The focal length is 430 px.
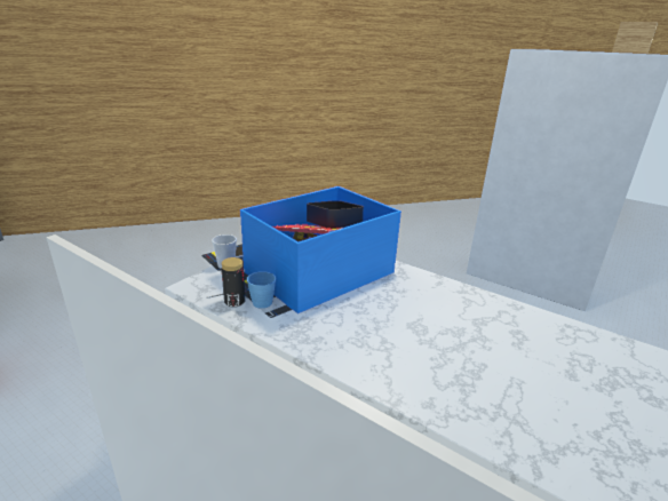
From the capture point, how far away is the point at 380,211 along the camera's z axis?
1427 mm

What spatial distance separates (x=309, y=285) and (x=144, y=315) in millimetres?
479

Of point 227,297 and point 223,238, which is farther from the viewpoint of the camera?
point 223,238

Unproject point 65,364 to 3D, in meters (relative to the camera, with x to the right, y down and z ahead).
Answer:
(-1.301, 0.552, 2.078)

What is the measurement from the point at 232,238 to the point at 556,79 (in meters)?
1.960

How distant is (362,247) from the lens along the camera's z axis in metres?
1.304

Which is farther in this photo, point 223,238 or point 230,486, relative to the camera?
point 223,238

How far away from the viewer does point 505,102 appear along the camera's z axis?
2.519 m

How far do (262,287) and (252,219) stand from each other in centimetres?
21.8

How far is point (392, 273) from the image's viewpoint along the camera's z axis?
4.772 ft

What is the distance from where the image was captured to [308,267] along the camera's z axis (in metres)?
1.185

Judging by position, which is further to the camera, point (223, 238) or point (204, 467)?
point (223, 238)

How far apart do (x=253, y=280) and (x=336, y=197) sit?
1.593 feet

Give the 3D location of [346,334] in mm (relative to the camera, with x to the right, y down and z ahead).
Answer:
(31, 223, 1151)

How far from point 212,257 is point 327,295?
1.565 feet

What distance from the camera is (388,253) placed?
55.15 inches

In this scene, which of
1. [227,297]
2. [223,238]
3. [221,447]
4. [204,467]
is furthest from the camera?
[223,238]

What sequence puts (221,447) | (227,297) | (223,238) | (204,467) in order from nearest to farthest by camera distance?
(221,447)
(204,467)
(227,297)
(223,238)

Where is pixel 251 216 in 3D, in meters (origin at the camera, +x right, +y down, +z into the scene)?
(-0.247, -0.100, 1.286)

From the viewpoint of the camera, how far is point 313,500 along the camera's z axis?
2.347 ft

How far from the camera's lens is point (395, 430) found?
0.549m

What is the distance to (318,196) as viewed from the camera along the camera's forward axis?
151.2 cm

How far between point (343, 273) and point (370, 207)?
0.938ft
